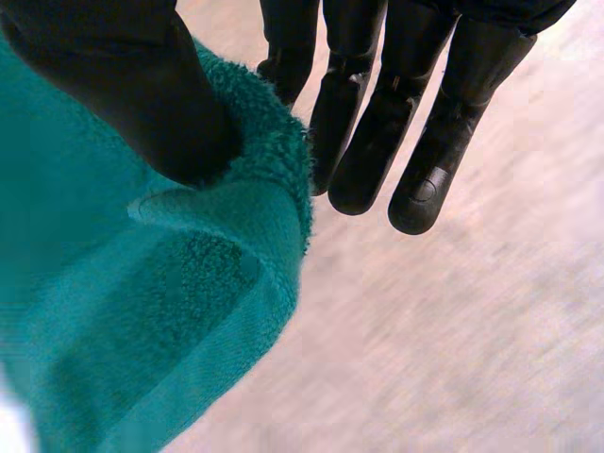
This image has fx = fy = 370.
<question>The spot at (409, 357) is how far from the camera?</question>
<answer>Approx. 53.5 centimeters.</answer>
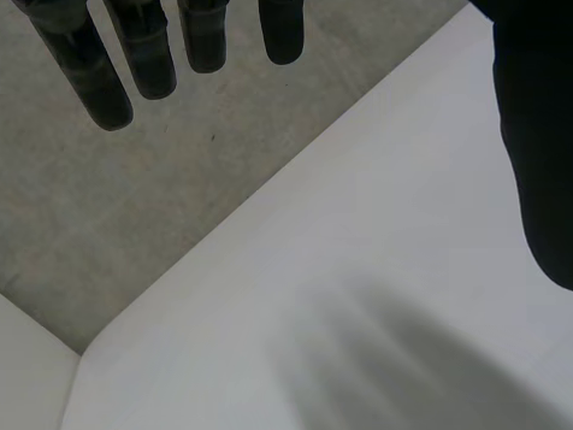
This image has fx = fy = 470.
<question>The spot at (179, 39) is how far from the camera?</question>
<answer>Approx. 63.5 centimeters.</answer>
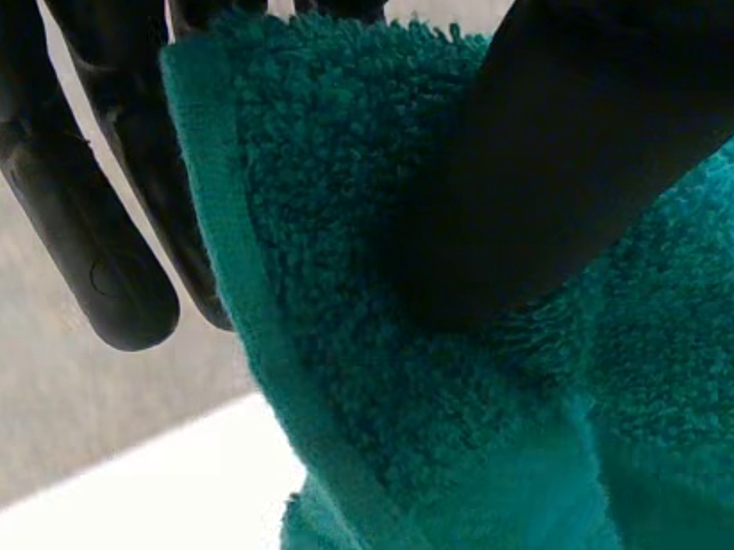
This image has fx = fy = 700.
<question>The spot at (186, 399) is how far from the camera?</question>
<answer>Approx. 68.1 centimeters.</answer>
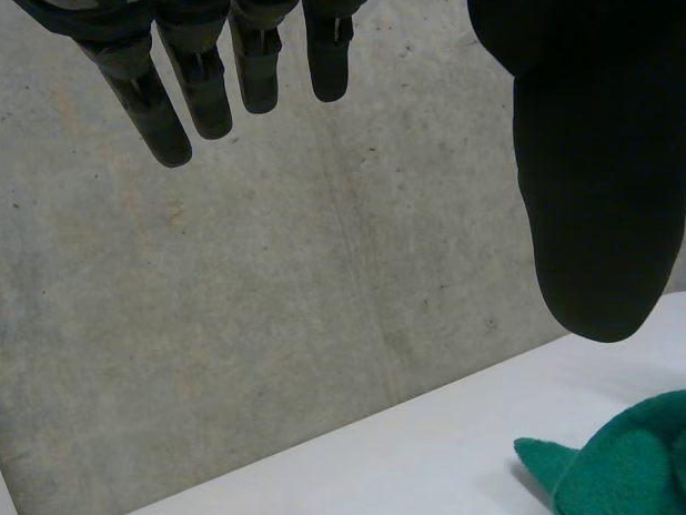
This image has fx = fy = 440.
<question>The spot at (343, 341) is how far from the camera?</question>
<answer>Approx. 71.5 centimeters.</answer>
